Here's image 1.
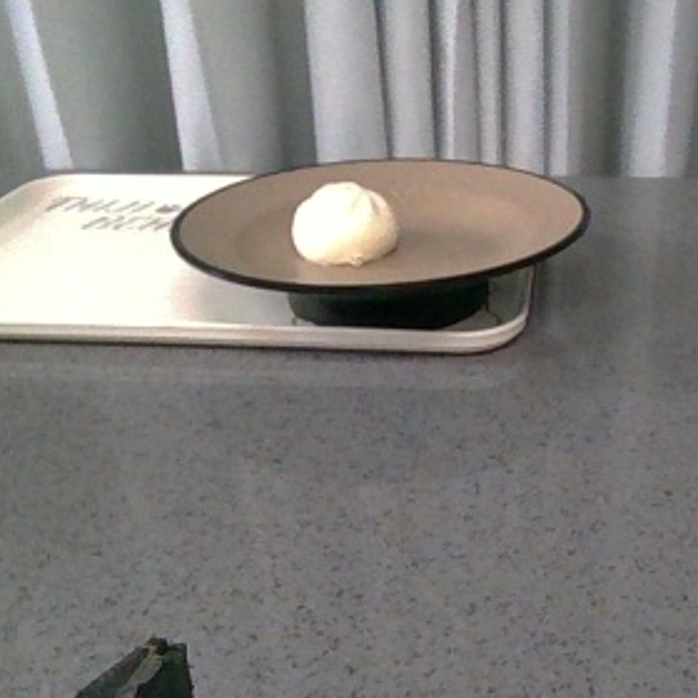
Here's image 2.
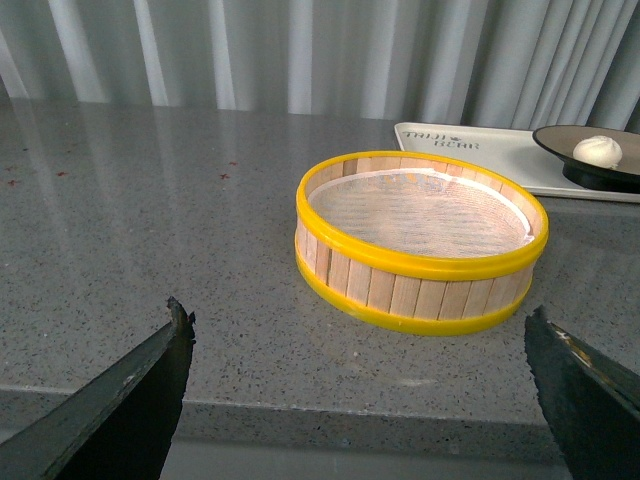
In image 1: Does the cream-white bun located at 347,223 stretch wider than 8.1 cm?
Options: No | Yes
No
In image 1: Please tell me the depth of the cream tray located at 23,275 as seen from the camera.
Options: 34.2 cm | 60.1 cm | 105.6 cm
60.1 cm
